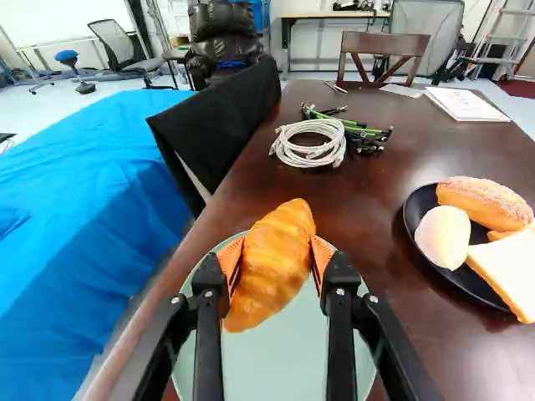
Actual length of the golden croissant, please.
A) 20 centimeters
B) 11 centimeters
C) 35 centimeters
B) 11 centimeters
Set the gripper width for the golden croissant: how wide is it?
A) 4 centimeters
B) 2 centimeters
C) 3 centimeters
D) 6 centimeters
D) 6 centimeters
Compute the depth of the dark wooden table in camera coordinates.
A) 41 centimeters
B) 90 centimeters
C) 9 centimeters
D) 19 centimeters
A) 41 centimeters
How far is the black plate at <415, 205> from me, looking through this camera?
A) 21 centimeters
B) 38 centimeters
B) 38 centimeters
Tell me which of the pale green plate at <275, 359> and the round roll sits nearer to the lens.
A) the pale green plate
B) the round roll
A) the pale green plate
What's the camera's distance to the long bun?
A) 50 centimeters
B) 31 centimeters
B) 31 centimeters
